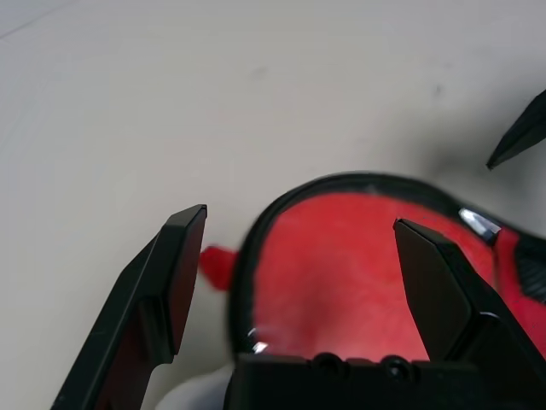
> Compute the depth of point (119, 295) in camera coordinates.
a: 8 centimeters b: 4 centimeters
a
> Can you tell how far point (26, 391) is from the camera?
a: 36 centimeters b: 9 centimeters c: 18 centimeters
c
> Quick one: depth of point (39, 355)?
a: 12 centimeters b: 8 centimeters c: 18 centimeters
c
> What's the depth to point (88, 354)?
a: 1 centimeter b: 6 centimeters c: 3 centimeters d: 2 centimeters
b
